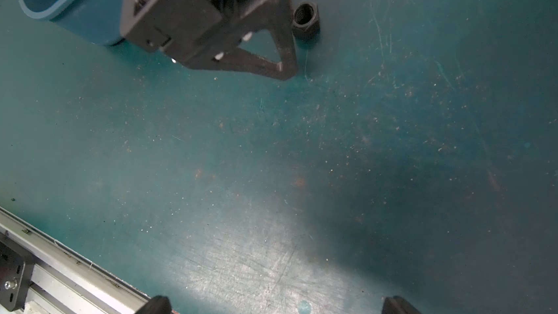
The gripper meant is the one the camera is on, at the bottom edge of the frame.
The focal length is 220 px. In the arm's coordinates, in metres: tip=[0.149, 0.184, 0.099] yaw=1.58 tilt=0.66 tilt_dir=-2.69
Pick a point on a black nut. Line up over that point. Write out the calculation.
Black nut: at (306, 21)
Where the gripper would land: (306, 265)
Error right in the picture ≈ 0.004 m
Error up in the picture ≈ 0.198 m
Picture right, in the arm's axes = (cos(yaw), sin(yaw)) = (cos(1.58), sin(1.58)) = (-0.009, 1.000)
Picture up, in the arm's axes = (-sin(yaw), cos(yaw)) = (-1.000, -0.009)
Move = error right × picture right + error up × picture up = 0.004 × (-0.009, 1.000) + 0.198 × (-1.000, -0.009) = (-0.198, 0.002) m
New position = tip + move = (0.149, 0.184) + (-0.198, 0.002) = (-0.049, 0.186) m
Length of the move = √((-0.198)² + 0.002²) = 0.198 m
Already lined up (within 0.02 m)? 0.198 ≥ 0.02, so no
